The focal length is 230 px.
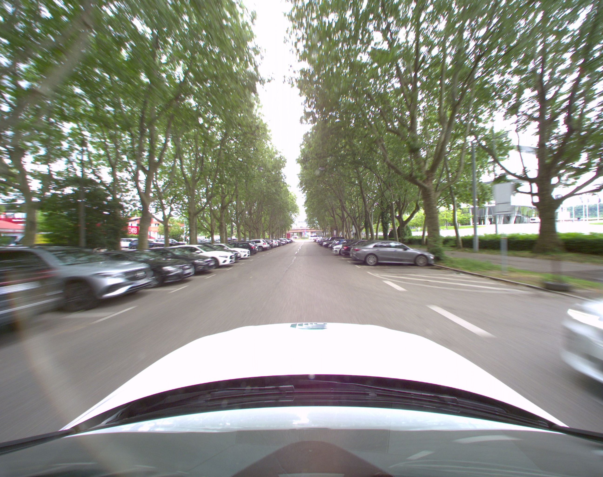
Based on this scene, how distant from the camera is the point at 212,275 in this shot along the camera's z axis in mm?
10209

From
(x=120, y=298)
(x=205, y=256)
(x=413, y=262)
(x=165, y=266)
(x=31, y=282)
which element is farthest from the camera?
(x=413, y=262)

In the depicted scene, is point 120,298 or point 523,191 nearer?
point 120,298

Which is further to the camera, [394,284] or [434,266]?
[434,266]

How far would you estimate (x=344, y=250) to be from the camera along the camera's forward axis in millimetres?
17811

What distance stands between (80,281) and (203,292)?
2.90 m

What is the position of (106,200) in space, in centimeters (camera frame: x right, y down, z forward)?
(-1702, -307, 1925)

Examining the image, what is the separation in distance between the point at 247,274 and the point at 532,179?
1874 cm

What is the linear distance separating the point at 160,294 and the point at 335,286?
5340mm

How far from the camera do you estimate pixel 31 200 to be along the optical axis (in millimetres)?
14793

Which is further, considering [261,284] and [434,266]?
[434,266]

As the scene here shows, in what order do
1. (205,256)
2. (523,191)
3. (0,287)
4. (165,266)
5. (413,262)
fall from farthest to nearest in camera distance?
(523,191) > (413,262) > (205,256) > (165,266) > (0,287)

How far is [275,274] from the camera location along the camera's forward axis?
9.68 m

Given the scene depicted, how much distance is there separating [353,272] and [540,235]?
43.8ft

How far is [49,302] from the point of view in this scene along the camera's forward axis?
4.07 metres

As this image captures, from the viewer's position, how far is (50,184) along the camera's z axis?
49.0 ft

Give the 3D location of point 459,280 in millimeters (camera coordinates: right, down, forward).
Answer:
(5567, 1541, 8148)

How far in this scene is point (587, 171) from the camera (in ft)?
53.8

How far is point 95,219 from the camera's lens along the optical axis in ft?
60.9

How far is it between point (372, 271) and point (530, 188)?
15742 mm

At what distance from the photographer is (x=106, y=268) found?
5.82 meters

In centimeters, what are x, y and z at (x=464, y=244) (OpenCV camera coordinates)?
(1612, 73, 2286)

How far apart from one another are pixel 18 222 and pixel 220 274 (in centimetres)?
5703
